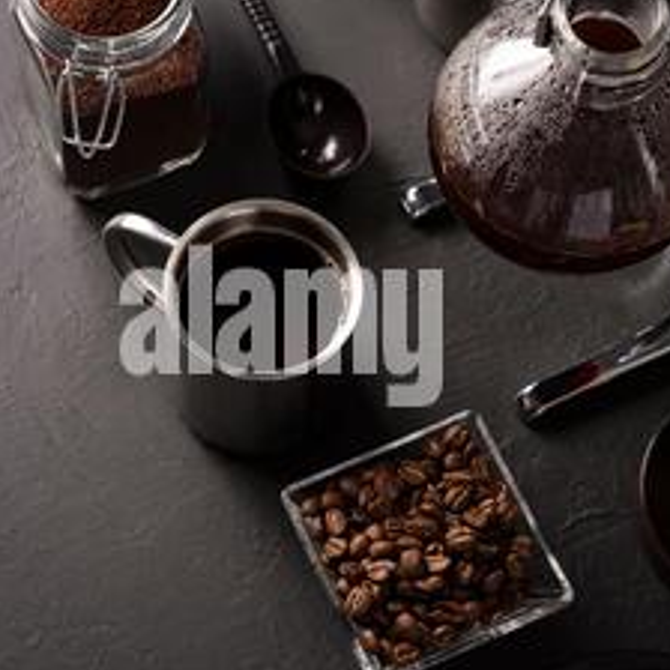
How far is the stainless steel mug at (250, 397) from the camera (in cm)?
87.0
